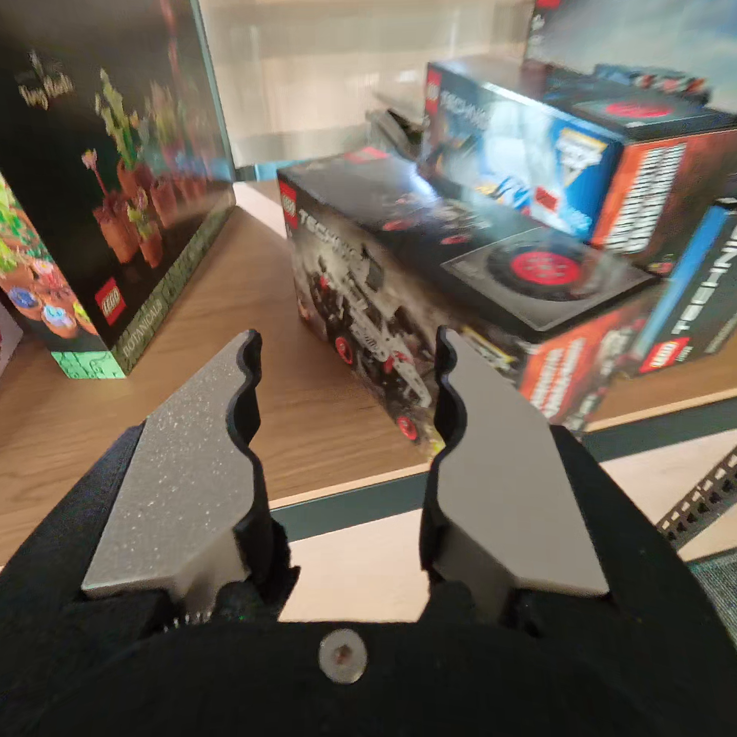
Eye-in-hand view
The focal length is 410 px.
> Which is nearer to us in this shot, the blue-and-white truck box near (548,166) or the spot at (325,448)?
the blue-and-white truck box near (548,166)
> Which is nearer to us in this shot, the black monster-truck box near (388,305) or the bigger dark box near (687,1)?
the black monster-truck box
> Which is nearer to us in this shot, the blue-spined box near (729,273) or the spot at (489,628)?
the spot at (489,628)
